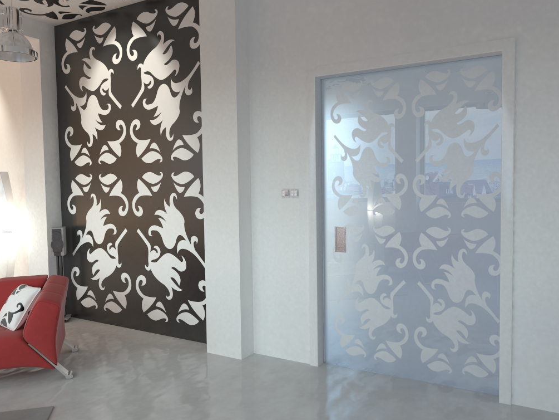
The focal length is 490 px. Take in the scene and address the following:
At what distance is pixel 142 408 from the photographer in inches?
138

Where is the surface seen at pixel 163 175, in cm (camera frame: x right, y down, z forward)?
(-121, -36, 511)

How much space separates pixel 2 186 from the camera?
5.93m

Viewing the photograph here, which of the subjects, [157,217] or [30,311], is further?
[157,217]

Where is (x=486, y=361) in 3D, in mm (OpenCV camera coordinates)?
(1537, 1119, 3656)

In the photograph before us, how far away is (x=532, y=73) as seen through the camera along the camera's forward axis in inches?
131

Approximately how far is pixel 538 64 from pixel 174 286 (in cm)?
378

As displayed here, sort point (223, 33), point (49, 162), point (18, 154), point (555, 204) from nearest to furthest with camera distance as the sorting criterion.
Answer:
point (555, 204)
point (223, 33)
point (49, 162)
point (18, 154)

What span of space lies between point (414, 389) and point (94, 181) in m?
4.05

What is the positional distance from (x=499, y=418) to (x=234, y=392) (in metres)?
1.87

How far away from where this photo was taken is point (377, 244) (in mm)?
4044

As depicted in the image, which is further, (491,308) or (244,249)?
(244,249)

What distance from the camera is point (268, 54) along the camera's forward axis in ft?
14.4

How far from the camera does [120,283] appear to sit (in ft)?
18.1

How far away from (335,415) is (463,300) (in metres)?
1.29

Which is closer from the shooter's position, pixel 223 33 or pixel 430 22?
pixel 430 22

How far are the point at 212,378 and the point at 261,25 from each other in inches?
121

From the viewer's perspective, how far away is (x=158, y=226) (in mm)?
5183

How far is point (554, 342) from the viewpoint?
132 inches

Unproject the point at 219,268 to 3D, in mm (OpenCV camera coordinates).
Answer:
(-553, 535, 4537)

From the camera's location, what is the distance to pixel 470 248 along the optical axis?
3.68 meters

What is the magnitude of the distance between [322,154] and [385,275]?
1.16 meters

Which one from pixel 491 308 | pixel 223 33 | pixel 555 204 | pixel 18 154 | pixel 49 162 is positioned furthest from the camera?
pixel 18 154
